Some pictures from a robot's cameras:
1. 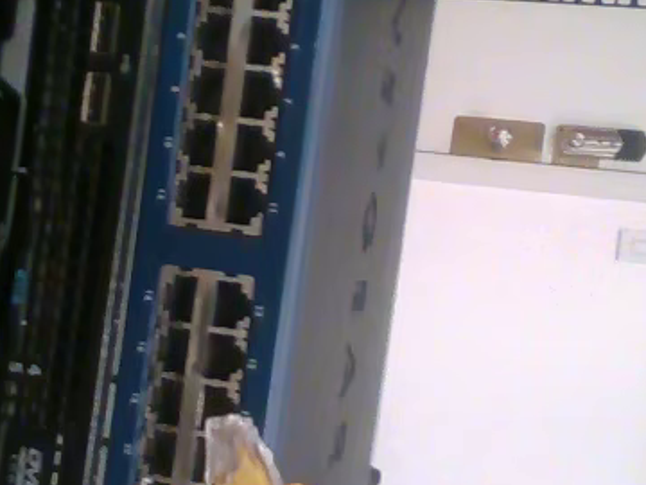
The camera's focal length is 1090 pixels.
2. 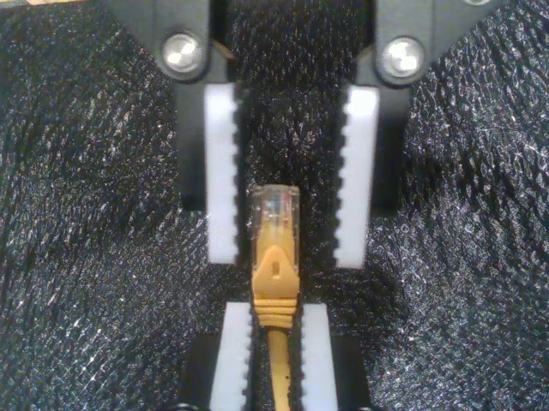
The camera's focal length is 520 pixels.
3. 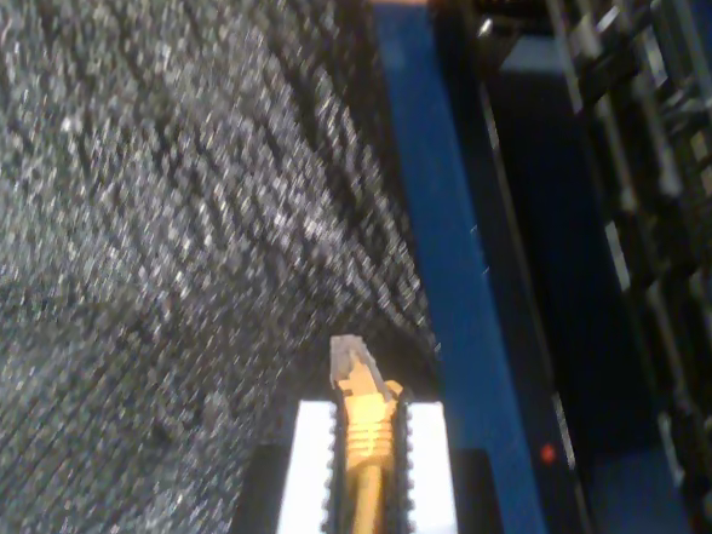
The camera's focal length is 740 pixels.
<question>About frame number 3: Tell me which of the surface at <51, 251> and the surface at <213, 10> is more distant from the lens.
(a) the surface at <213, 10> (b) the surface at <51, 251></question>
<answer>(a)</answer>
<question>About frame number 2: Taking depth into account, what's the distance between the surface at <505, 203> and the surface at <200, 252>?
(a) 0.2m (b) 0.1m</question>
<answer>(a)</answer>
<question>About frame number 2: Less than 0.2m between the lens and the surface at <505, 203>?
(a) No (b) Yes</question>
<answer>(a)</answer>
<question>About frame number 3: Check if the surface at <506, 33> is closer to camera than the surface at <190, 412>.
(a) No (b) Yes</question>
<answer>(a)</answer>
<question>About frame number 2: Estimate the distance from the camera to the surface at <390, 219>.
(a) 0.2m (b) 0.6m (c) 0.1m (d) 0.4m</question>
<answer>(d)</answer>
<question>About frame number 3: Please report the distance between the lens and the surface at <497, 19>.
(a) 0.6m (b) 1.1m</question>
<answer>(a)</answer>
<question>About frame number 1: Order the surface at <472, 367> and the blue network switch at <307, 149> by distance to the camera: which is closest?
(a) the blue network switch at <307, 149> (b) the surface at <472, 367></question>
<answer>(a)</answer>
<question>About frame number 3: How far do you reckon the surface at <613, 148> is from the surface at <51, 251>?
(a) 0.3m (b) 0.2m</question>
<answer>(a)</answer>
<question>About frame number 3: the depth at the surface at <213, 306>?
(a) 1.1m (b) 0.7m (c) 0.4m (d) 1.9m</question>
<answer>(c)</answer>
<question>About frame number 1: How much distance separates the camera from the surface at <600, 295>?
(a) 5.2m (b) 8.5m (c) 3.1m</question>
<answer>(c)</answer>
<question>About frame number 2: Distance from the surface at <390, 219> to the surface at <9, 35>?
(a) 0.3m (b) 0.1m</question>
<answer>(a)</answer>
